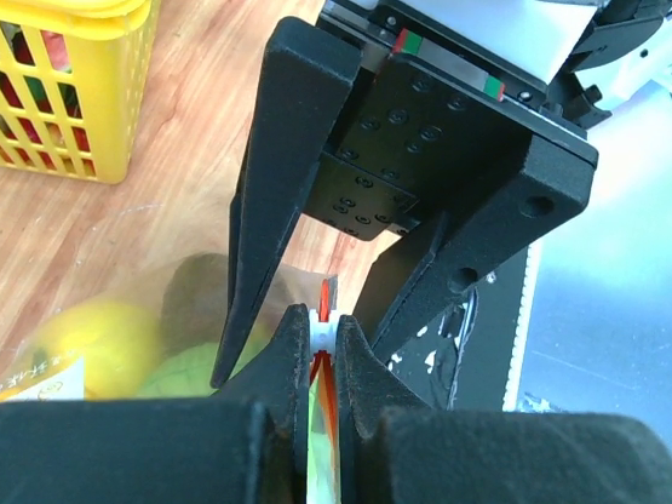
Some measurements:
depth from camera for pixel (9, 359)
12.8 in
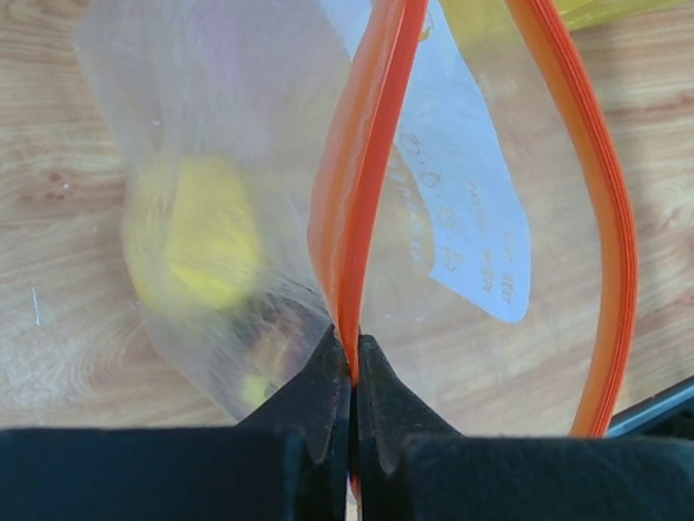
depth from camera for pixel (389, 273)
15.2 in
